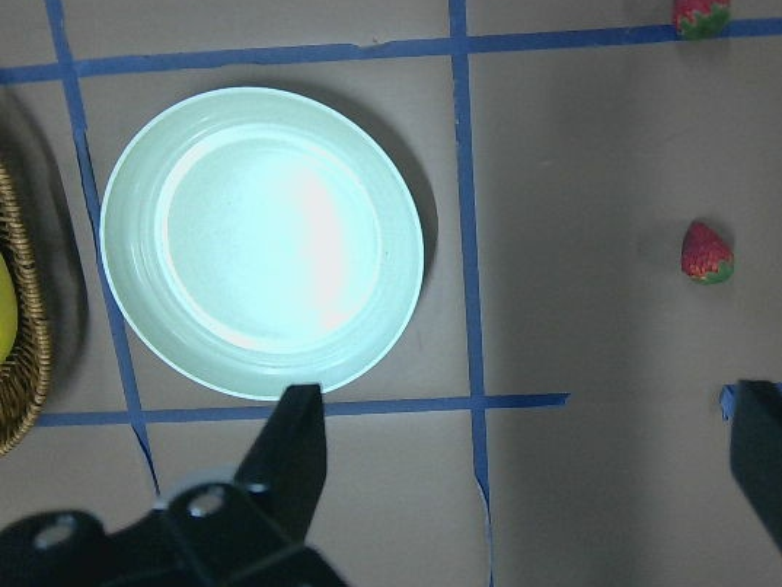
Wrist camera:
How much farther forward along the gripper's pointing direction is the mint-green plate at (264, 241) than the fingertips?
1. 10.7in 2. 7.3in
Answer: 1
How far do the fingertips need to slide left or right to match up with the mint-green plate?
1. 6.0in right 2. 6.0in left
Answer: 2
